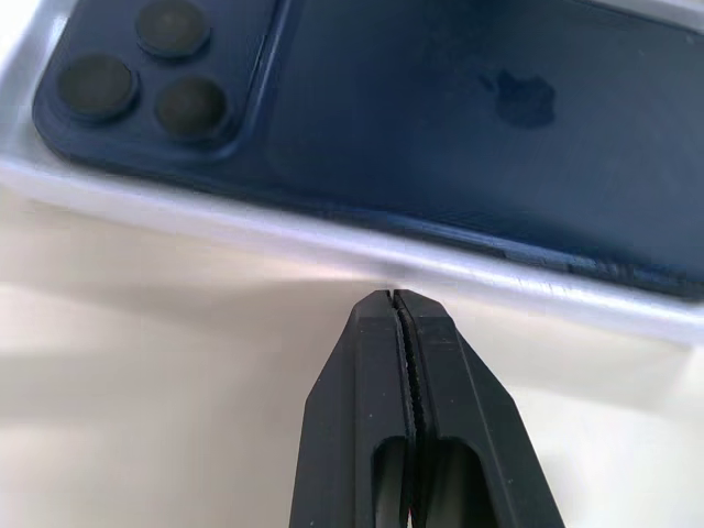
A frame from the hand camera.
1. What depth would a depth sensor at the camera report for the point at <576, 350>?
[A] 22.0 cm
[B] 10.1 cm
B
2. How far does the camera sit from the point at <447, 237>?
[A] 31.9 cm
[B] 16.8 cm
[C] 8.8 cm
[D] 4.6 cm
C
3. Which object lies further away from the lens, the point at <455, 232> or the point at <458, 421>?
[A] the point at <458, 421>
[B] the point at <455, 232>
B
